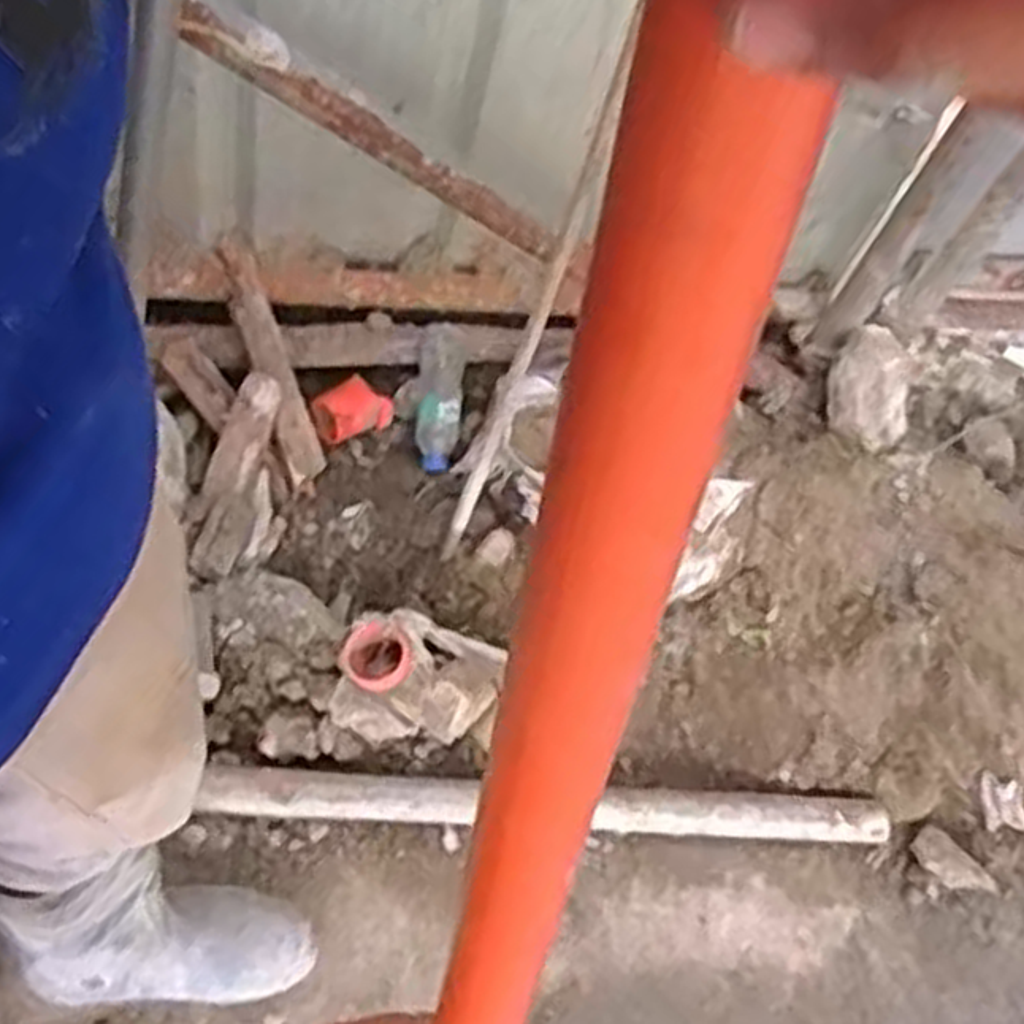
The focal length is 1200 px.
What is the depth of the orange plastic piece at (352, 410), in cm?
159.8
